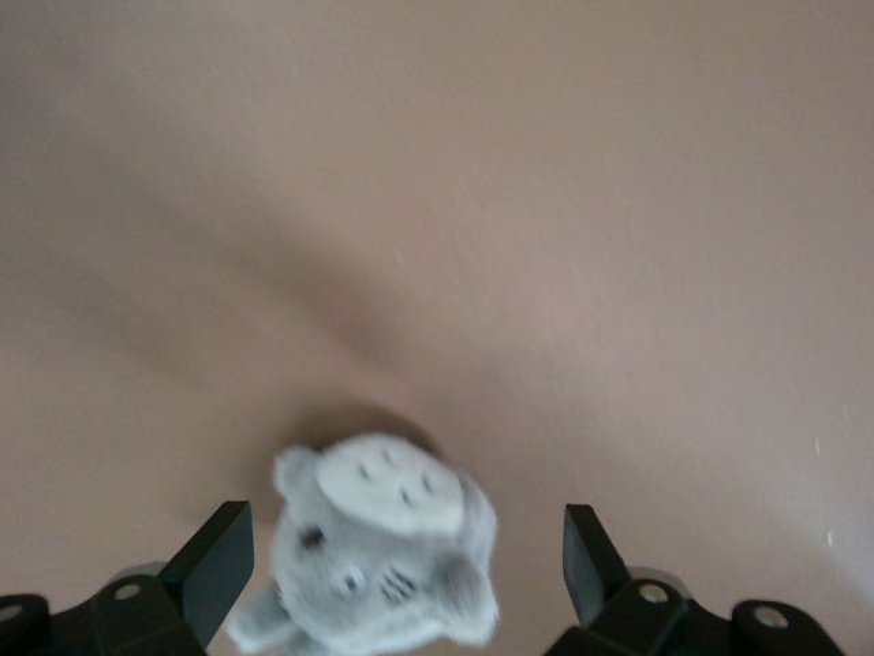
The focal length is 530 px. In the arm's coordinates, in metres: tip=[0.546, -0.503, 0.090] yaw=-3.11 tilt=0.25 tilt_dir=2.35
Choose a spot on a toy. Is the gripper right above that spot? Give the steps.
Toy: pixel (376, 547)
Going straight down, the gripper lands at: (393, 457)
Gap right in the image ≈ -0.010 m
Gap up in the image ≈ -0.023 m
Image right, in the arm's axes = (cos(yaw), sin(yaw)) = (cos(-3.11), sin(-3.11)) = (-1.000, -0.032)
Image up, in the arm's axes = (-sin(yaw), cos(yaw)) = (0.032, -1.000)
Move = gap right * image right + gap up * image up = -0.010 * (-1.000, -0.032) + (-0.023) * (0.032, -1.000) = (0.009, 0.023) m
New position = tip + move = (0.546, -0.503) + (0.009, 0.023) = (0.555, -0.480) m
Length of the move = sqrt(0.009^2 + 0.023^2) = 0.025 m
Lined up (within 0.02 m)? 0.025 >= 0.02, so no
